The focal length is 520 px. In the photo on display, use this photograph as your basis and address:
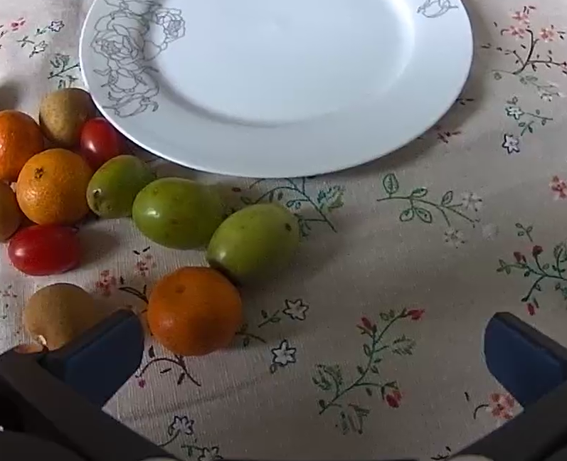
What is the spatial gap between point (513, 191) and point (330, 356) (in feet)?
0.370

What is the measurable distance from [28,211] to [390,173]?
0.520ft

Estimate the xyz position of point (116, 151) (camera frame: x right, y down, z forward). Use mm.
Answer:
(-75, -34, 226)

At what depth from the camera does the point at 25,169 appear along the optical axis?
0.675ft

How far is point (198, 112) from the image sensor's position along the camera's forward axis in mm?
239

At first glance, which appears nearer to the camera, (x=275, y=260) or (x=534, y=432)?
(x=534, y=432)

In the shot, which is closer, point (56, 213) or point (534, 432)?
point (534, 432)

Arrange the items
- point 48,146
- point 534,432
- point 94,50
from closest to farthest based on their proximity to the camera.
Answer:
point 534,432 → point 48,146 → point 94,50

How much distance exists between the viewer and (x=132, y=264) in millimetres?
212

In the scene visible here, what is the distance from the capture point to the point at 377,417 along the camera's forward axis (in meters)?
0.182

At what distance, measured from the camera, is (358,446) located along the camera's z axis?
17.7 centimetres

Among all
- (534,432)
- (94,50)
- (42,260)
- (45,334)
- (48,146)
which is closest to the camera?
(534,432)

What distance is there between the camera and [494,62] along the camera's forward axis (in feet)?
0.859

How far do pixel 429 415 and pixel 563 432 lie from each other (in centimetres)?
12.6

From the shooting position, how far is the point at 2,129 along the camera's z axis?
21.2 centimetres

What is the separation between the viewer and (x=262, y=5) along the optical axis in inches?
10.97

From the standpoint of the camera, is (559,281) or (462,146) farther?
(462,146)

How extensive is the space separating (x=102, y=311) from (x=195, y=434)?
5.8cm

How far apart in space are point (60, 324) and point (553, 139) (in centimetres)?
23.7

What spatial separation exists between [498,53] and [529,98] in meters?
0.040

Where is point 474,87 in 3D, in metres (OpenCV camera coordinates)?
(0.097, -0.072, 0.251)

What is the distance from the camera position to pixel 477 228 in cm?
21.7

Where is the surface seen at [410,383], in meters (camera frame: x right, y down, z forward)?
(0.046, 0.057, 0.187)
